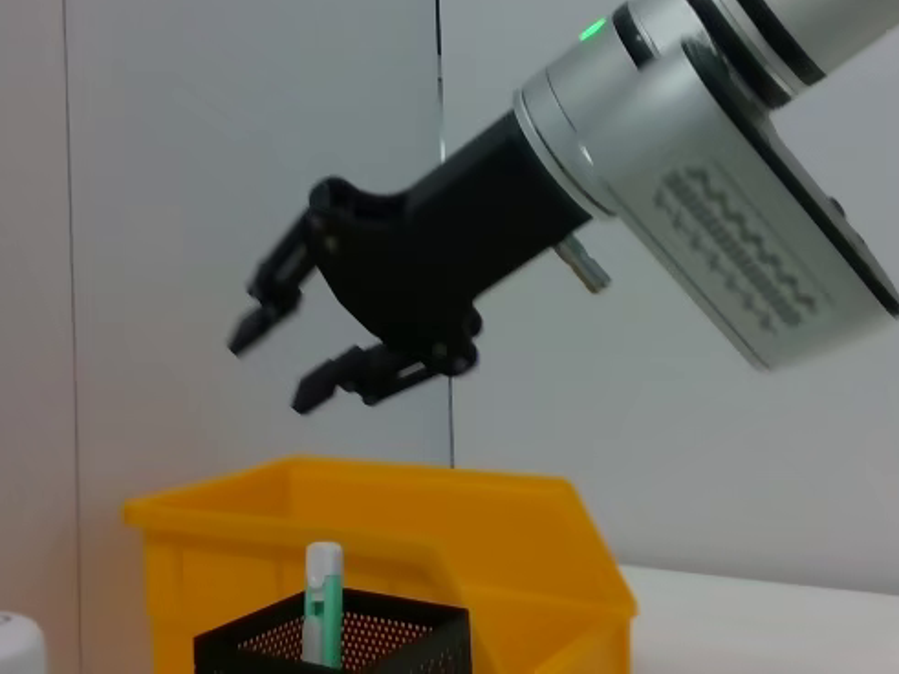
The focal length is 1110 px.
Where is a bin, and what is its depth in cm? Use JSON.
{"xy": [504, 546], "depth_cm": 58.9}
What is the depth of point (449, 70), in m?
0.938
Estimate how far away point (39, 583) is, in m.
0.564
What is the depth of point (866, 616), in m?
0.716
